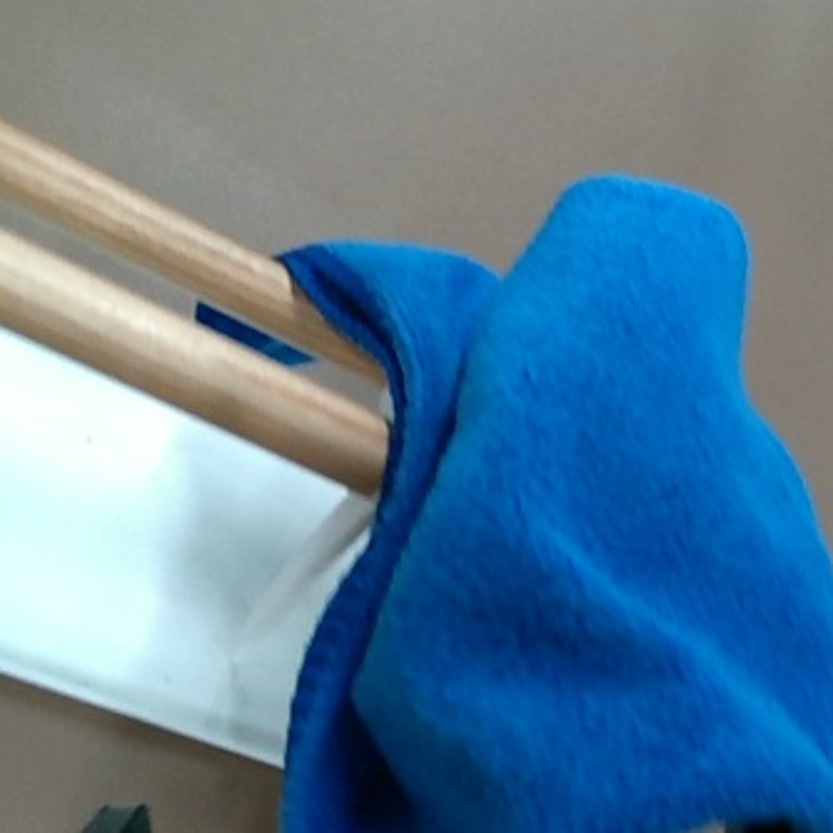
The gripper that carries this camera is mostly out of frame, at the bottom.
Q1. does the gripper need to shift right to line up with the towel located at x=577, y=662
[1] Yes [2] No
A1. 1

